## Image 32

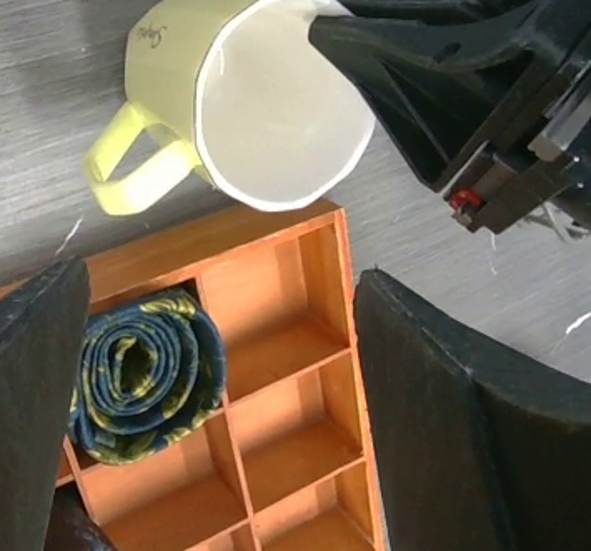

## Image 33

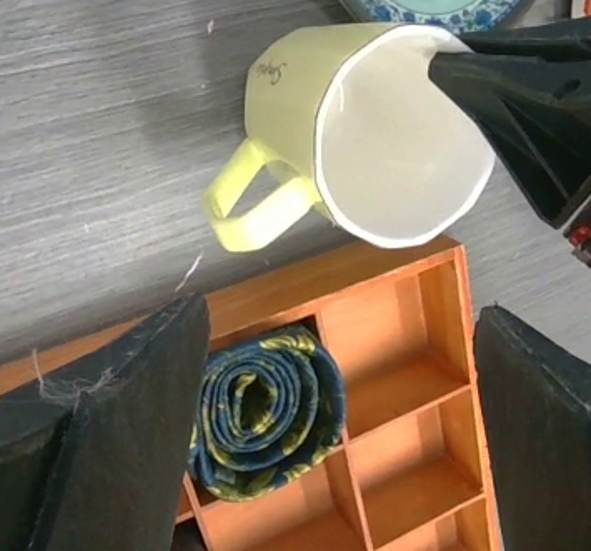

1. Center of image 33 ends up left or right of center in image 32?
left
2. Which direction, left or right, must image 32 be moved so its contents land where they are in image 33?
right
